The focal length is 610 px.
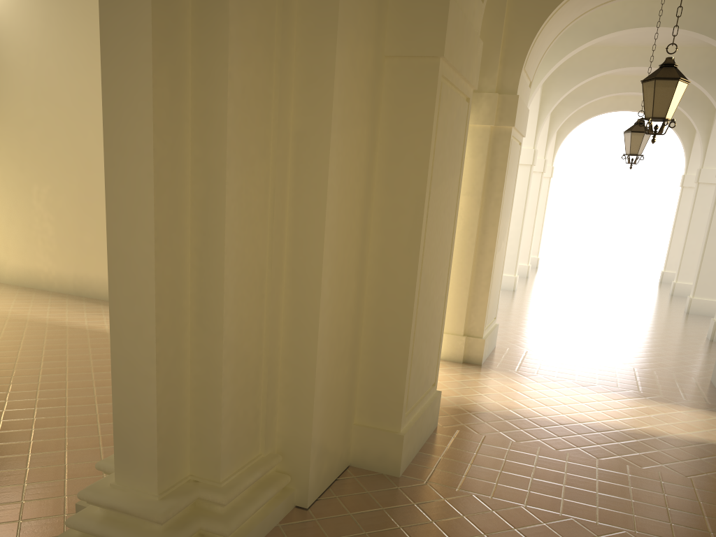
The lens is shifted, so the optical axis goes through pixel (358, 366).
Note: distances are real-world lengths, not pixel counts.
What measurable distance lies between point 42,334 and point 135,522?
6.55 meters

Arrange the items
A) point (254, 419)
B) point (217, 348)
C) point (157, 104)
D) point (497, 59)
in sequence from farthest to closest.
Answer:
1. point (497, 59)
2. point (254, 419)
3. point (217, 348)
4. point (157, 104)

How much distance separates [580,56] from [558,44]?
3.88 metres

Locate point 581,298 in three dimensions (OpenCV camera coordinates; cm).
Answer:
(646, -194, 1770)

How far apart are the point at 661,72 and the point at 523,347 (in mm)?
5413

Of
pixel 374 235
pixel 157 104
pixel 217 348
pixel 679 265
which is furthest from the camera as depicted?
pixel 679 265

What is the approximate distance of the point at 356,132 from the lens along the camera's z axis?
15.2ft

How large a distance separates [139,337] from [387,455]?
2695 millimetres

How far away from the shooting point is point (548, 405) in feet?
26.5

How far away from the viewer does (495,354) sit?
1050 cm

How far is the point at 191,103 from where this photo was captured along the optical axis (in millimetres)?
3674

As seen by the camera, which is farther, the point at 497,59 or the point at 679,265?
the point at 679,265

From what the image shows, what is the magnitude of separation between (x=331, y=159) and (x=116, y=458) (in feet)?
8.24

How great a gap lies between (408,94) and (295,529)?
3.56 m

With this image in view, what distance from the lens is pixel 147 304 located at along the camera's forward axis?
3.70m

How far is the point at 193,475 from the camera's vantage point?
4338 mm

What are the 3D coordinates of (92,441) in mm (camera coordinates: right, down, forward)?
(-2562, 728, 5912)

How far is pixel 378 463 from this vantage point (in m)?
5.74

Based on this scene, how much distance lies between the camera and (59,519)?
4568 mm

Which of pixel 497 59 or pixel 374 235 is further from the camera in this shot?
pixel 497 59

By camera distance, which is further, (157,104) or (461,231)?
(461,231)

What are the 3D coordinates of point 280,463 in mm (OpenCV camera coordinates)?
(-635, 796, 4987)

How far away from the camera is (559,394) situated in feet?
28.3
